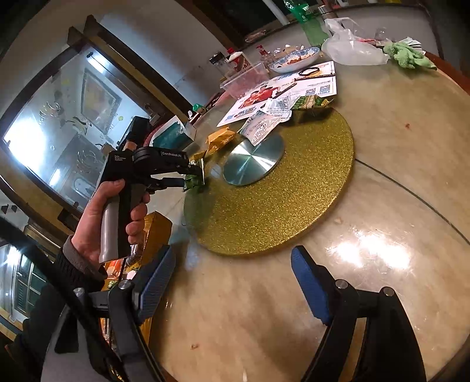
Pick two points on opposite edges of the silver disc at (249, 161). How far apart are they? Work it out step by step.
Real span ≈ 11.3 cm
Edge pixels: (229, 183), (277, 134)
Apparent span = √((277 − 229)² + (183 − 134)²) = 69 px
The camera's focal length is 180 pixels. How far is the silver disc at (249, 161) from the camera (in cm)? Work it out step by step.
Distance = focal length × real span ÷ apparent span = 180 × 11.3 ÷ 69 = 29.5 cm
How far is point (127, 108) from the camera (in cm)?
134.1
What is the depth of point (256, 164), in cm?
26.9
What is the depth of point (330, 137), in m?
0.210
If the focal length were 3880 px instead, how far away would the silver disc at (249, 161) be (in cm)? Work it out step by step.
Distance = focal length × real span ÷ apparent span = 3880 × 11.3 ÷ 69 = 635.4 cm
